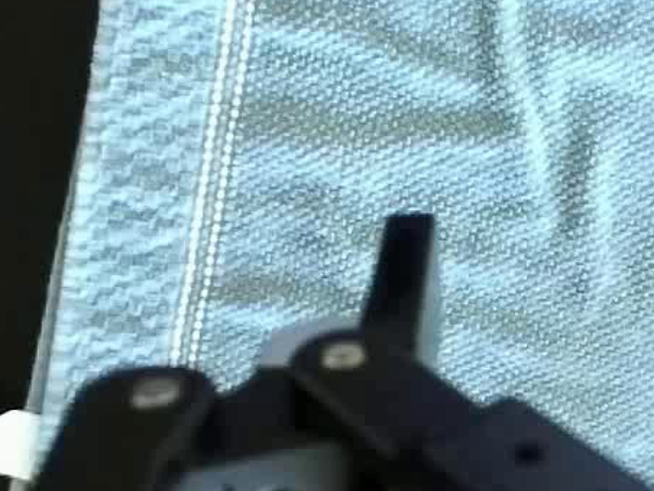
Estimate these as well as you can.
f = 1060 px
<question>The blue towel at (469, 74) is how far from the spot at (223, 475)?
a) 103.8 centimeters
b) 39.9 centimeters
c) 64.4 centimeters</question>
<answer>b) 39.9 centimeters</answer>
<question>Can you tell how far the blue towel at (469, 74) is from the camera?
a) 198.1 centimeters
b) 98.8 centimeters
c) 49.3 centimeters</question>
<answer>c) 49.3 centimeters</answer>
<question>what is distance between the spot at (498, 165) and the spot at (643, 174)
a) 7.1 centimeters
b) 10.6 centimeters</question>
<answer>a) 7.1 centimeters</answer>
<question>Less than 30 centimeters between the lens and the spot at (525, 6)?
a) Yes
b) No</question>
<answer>b) No</answer>
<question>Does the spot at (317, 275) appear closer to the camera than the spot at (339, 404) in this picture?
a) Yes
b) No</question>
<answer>b) No</answer>
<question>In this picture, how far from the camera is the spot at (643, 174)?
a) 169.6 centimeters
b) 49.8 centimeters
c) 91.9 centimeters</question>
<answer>b) 49.8 centimeters</answer>
